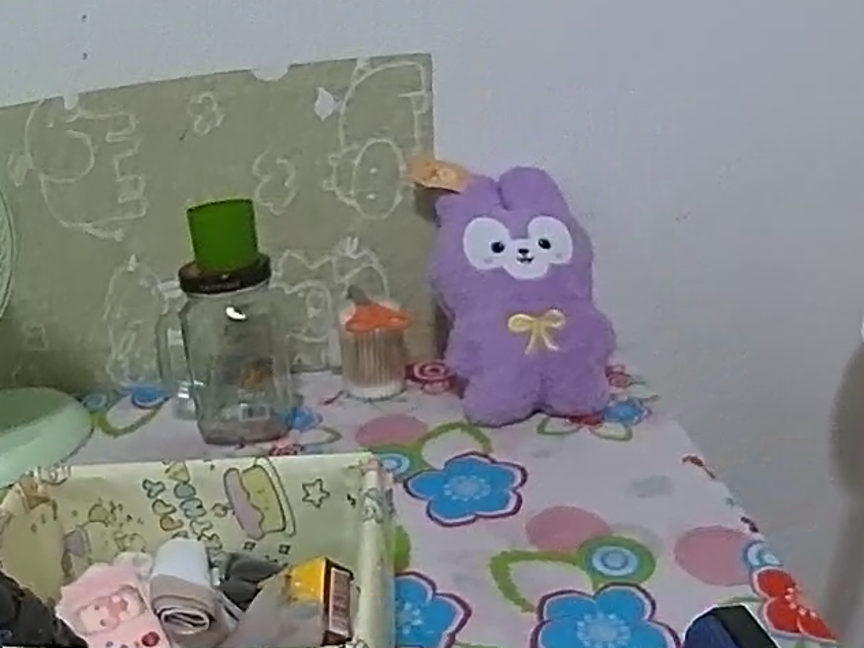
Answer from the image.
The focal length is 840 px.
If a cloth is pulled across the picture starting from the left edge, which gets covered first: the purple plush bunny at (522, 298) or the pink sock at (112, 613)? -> the pink sock
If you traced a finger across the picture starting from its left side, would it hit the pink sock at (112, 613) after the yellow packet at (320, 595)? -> no
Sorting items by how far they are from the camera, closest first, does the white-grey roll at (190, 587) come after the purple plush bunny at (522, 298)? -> no
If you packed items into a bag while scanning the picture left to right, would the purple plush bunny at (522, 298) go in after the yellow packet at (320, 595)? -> yes
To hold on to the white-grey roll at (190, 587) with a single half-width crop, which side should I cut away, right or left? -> right
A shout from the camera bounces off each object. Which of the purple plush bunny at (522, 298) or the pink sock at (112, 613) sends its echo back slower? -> the purple plush bunny
